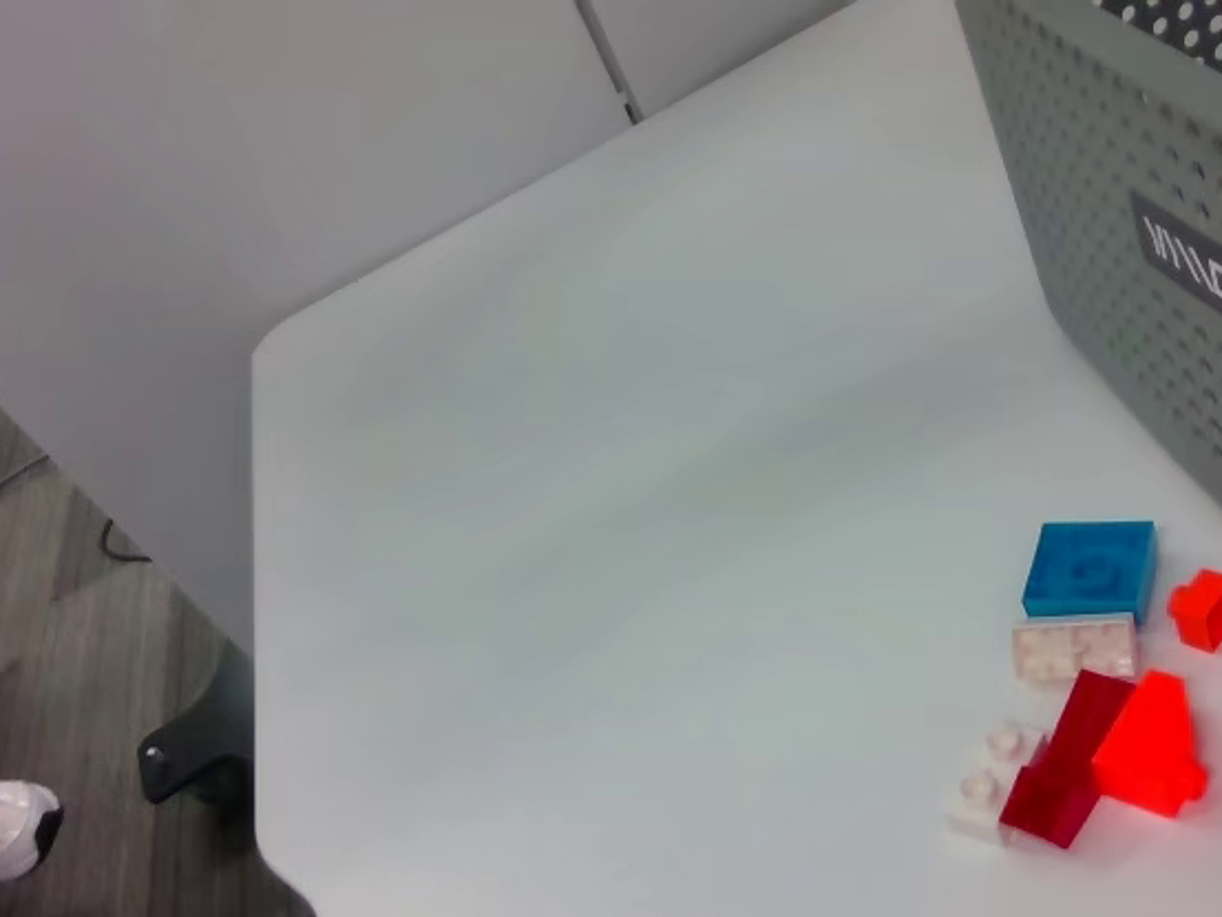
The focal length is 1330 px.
<question>Which side of the frame should the arm head for if it wants to avoid the blue block at 1094,568: right or left?
(a) right
(b) left</question>
<answer>(b)</answer>
<question>Splitting the image down the middle, would the left piece hold more or less of the blue block at 1094,568 than the right piece?
(a) less
(b) more</question>
<answer>(a)</answer>
